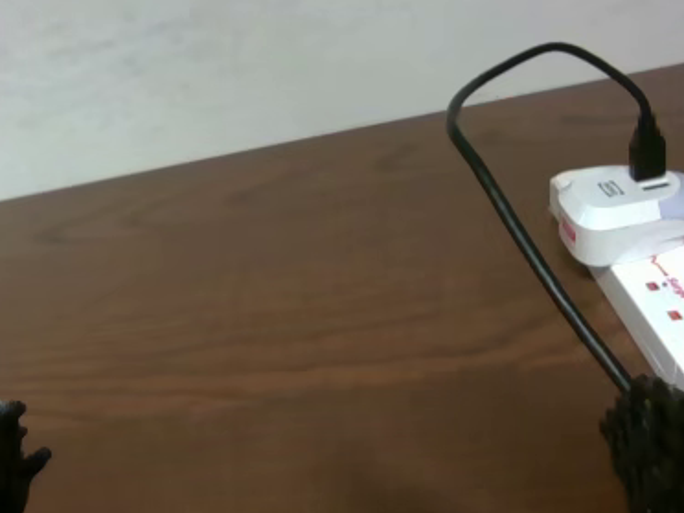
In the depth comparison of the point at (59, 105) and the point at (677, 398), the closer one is the point at (677, 398).
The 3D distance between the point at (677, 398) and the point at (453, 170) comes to 42.6 centimetres.
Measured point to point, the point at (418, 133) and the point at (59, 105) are 36.3 centimetres apart.
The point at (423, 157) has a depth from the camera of 52.9 centimetres.
